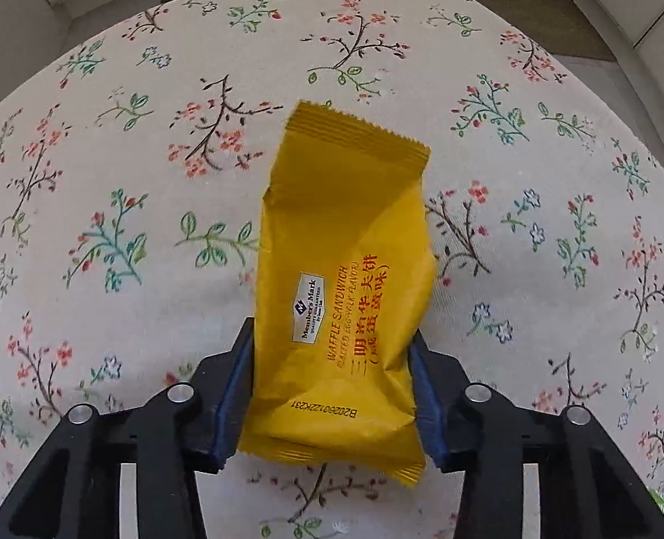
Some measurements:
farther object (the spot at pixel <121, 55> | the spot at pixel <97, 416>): The spot at pixel <121, 55>
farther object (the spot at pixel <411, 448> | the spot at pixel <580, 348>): The spot at pixel <580, 348>
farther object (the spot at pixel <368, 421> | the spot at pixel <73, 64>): The spot at pixel <73, 64>
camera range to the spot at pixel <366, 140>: 0.102 m
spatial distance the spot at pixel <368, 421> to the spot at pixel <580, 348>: 0.114 m
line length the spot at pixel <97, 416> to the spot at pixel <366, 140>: 0.107 m
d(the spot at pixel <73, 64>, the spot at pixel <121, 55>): 0.041 m
